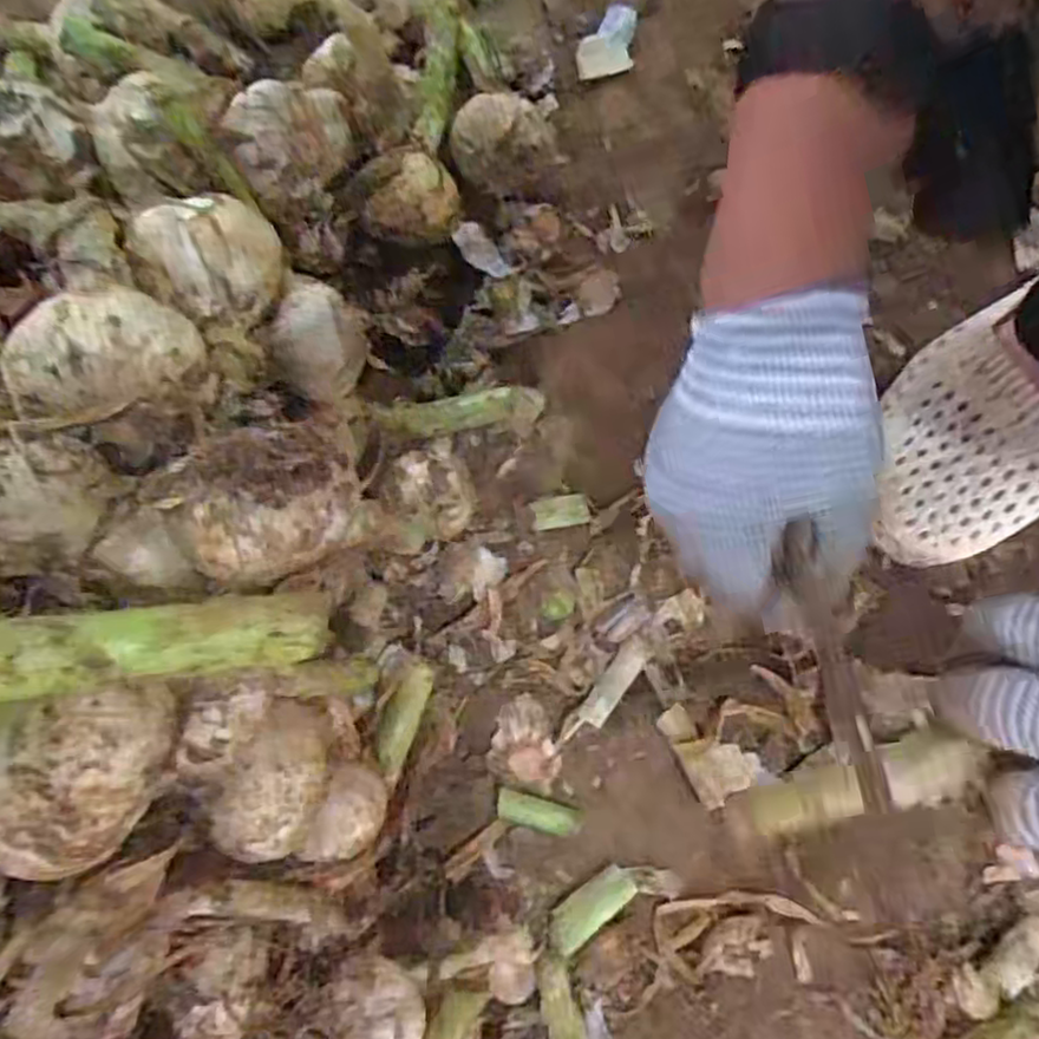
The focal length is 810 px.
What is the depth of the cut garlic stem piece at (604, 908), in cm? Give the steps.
Edge pixels: (551, 947), (674, 874)
True span ≈ 6.7 cm
Span in pixels = √((674 − 551)² + (947 − 874)²) = 143 px
Distance from the camera = focal length × true span / span in pixels = 810 × 6.7 / 143 = 38.0 cm
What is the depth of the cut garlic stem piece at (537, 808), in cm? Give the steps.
Edge pixels: (496, 802), (579, 825)
True span ≈ 4.1 cm
Span in pixels = √((579 − 496)² + (825 − 802)²) = 86 px
Distance from the camera = focal length × true span / span in pixels = 810 × 4.1 / 86 = 38.6 cm
